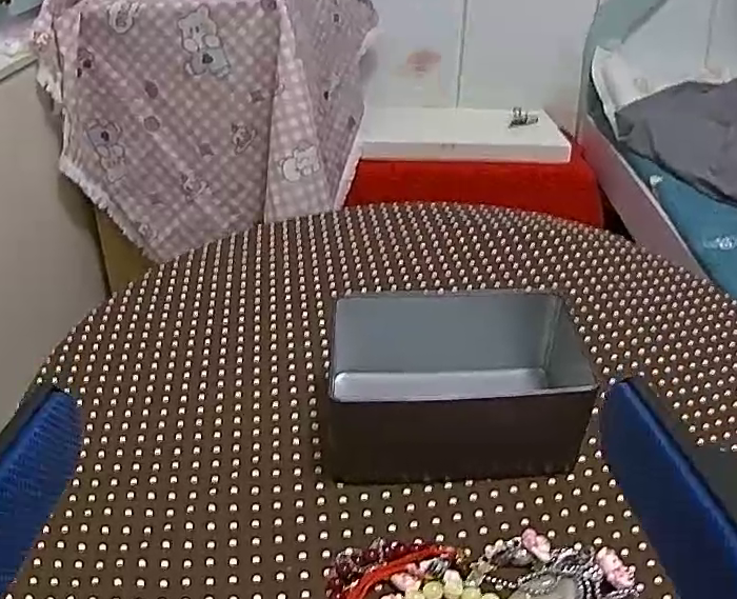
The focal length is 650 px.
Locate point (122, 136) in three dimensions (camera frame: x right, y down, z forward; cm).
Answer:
(-46.2, -29.9, 113.4)

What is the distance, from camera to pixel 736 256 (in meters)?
1.067

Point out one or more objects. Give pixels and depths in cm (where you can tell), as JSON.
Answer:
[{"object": "red stool", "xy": [475, 182], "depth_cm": 159.0}, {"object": "box", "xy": [459, 387]}]

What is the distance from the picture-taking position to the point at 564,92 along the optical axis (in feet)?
5.864

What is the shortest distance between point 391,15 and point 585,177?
0.693 metres

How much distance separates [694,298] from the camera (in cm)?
49.7

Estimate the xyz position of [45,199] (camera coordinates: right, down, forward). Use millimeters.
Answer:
(-587, -169, 1073)

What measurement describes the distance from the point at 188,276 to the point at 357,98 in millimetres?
1166

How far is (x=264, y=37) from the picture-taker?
1033 mm

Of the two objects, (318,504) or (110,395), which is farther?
(110,395)

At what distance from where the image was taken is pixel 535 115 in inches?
69.34

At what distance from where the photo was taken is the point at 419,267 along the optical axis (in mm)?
537

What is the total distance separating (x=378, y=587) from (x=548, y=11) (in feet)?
5.668

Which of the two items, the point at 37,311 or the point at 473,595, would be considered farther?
the point at 37,311

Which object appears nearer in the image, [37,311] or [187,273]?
[187,273]

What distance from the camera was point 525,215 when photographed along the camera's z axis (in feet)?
1.985

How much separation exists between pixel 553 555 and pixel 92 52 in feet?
3.649

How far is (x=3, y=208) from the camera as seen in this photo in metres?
0.939
